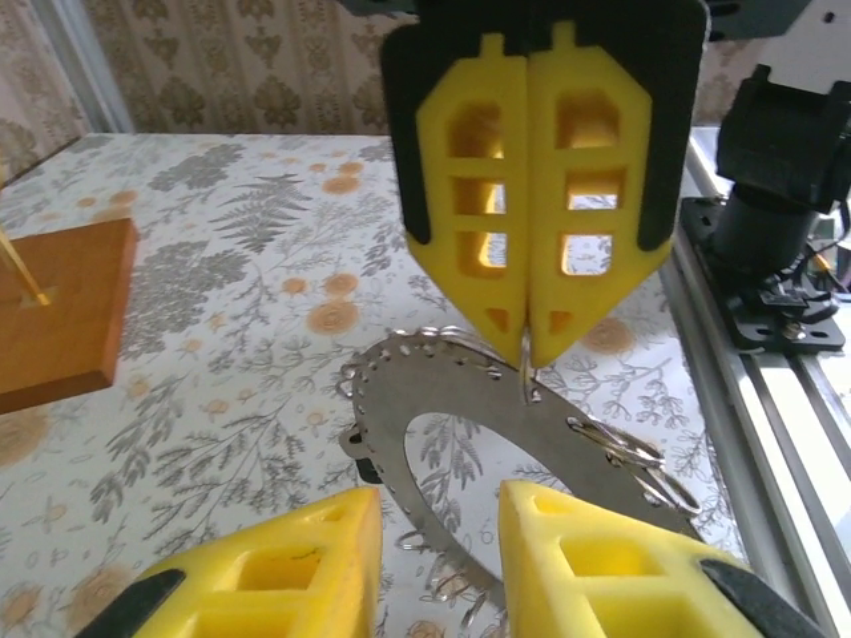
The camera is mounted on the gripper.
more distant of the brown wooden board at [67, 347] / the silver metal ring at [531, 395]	the brown wooden board
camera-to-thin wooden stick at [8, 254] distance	37.6 cm
